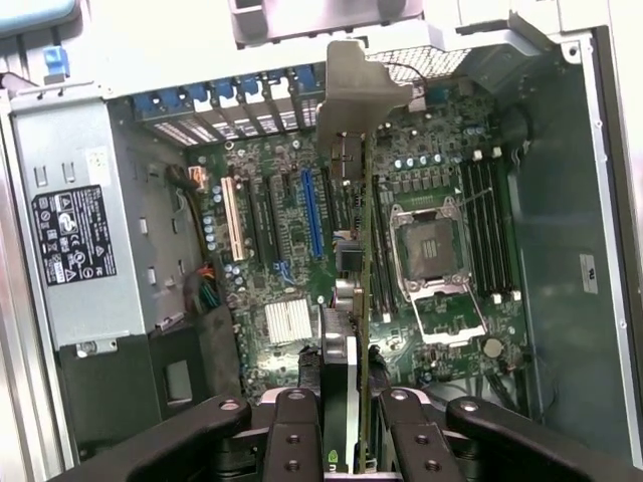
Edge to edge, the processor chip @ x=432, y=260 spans 4.9 cm.
